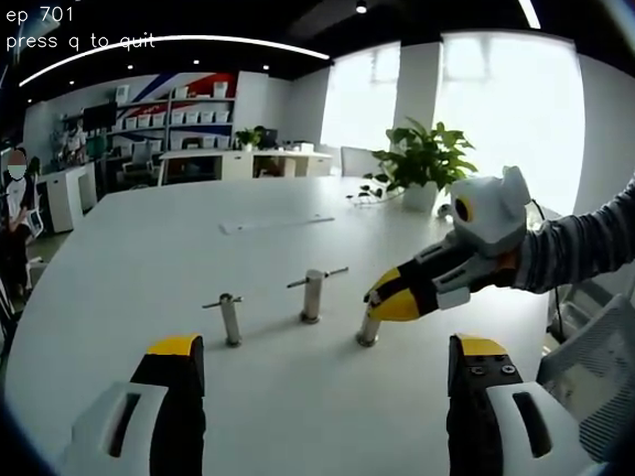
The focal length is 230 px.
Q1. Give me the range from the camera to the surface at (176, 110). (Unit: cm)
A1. About 379.5 centimeters.

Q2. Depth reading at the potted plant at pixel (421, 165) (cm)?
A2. About 74.9 centimeters.

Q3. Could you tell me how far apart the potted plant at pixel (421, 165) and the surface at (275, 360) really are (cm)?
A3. About 77.9 centimeters.

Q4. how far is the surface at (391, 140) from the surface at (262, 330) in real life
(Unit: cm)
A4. About 84.9 centimeters.

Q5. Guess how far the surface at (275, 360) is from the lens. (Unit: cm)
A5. About 21.1 centimeters.

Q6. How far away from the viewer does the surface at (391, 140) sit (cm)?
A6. About 83.9 centimeters.

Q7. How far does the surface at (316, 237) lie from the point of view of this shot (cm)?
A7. About 50.7 centimeters.

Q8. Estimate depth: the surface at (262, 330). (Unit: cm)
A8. About 24.8 centimeters.

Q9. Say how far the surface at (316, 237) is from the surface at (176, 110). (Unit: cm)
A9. About 523.0 centimeters.

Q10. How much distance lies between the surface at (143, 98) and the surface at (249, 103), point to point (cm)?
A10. About 261.6 centimeters.

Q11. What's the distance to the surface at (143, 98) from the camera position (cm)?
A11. About 342.1 centimeters.

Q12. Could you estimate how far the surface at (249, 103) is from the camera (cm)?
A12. About 465.9 centimeters.

